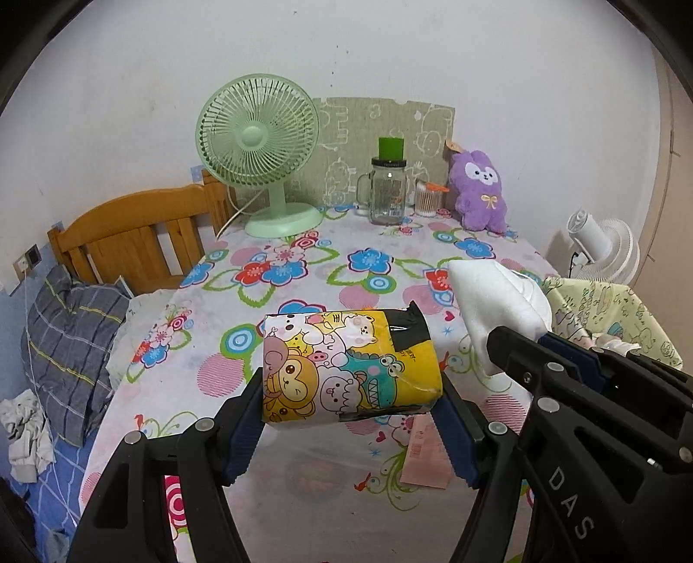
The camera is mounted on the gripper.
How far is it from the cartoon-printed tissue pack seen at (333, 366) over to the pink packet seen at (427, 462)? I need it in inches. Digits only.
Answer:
5.9
